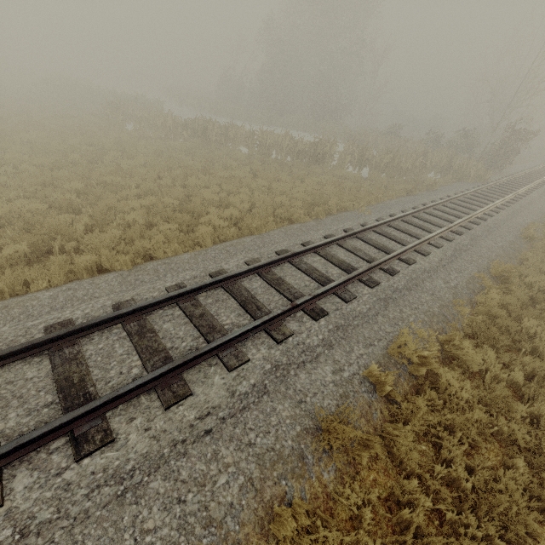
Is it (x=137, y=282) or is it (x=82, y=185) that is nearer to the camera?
(x=137, y=282)

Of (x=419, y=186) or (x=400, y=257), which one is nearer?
(x=400, y=257)

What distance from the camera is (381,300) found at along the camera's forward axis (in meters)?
6.55

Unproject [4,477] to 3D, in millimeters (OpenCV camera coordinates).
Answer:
(-2918, 2231, 2969)

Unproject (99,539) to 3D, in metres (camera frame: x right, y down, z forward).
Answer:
(-1.77, 2.72, 2.78)

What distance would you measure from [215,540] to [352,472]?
2.06 m

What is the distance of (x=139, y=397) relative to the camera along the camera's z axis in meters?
3.87

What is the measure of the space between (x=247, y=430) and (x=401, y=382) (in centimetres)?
301

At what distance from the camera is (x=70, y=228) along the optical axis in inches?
323

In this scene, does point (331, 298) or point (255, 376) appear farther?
point (331, 298)

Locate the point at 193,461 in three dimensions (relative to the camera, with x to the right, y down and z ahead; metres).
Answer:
(-0.99, 2.39, 3.43)

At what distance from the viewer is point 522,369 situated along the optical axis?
575 cm

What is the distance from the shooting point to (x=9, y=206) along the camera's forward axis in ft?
27.8

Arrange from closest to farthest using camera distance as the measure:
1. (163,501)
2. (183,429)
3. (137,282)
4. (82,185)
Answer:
(163,501)
(183,429)
(137,282)
(82,185)

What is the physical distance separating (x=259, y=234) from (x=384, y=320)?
185 inches

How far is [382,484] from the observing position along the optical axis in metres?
3.94

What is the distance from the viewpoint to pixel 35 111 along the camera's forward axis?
22000 millimetres

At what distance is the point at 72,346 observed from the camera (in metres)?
4.35

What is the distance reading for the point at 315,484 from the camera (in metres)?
3.63

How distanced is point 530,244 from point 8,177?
2187 cm

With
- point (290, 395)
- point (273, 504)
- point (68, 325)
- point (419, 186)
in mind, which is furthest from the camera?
point (419, 186)

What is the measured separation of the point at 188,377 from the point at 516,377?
6411 mm
